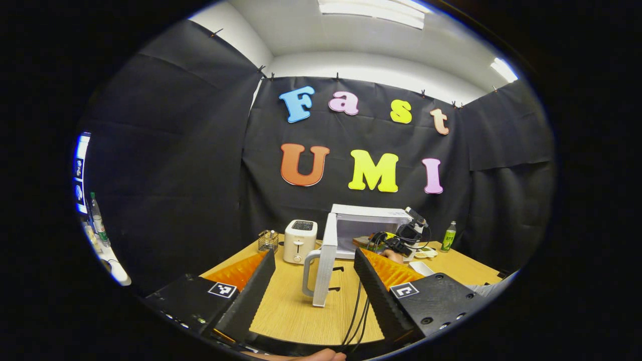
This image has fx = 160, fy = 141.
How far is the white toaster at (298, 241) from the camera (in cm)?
58.8
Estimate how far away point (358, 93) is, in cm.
102.5
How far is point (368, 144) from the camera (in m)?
1.017
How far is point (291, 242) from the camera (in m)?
0.547
